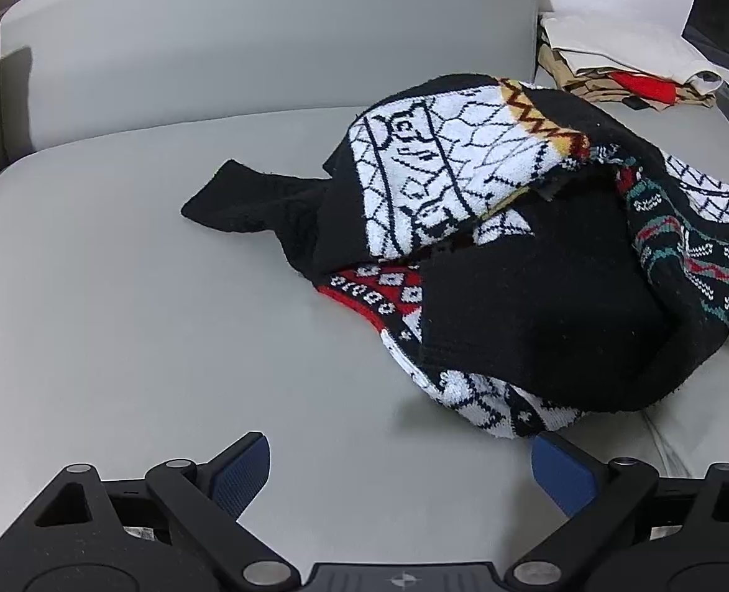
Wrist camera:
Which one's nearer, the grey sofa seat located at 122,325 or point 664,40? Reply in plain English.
From the camera's viewpoint, the closer of the grey sofa seat located at 122,325 and point 664,40 is the grey sofa seat located at 122,325.
